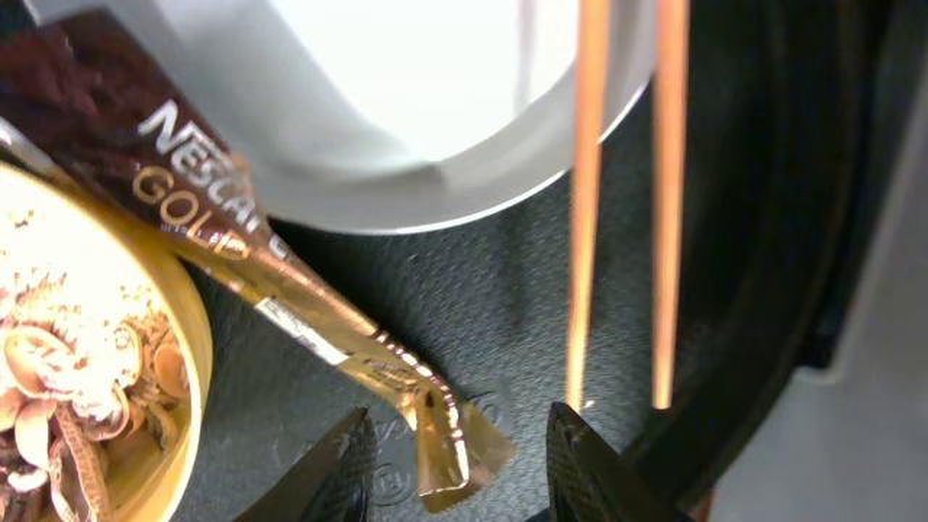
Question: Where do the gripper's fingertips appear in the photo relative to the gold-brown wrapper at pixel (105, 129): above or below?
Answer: In the photo, the gripper's fingertips are below the gold-brown wrapper at pixel (105, 129).

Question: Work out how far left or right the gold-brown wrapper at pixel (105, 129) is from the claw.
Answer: Close to 0.082 m left.

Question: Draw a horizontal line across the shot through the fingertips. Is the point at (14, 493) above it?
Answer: No.

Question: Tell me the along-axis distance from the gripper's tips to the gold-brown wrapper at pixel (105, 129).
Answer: It's 0.039 m.

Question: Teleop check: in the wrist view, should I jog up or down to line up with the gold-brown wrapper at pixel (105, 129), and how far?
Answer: Offset is 0.052 m up.

